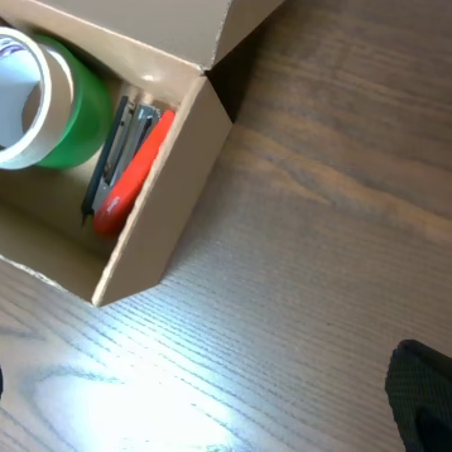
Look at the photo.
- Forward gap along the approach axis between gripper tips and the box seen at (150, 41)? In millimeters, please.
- 157 mm
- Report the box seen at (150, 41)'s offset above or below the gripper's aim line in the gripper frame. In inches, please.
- 2.7 in up
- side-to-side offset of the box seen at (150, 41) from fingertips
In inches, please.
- 0.8 in left
